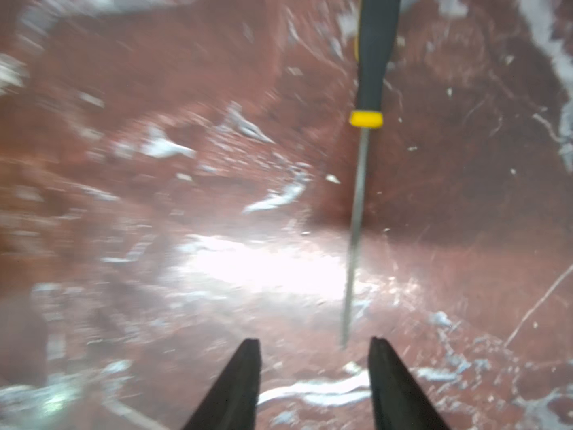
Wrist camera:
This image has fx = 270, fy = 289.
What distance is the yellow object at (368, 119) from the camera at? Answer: 106 millimeters
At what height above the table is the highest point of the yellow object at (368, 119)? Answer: 16 millimeters
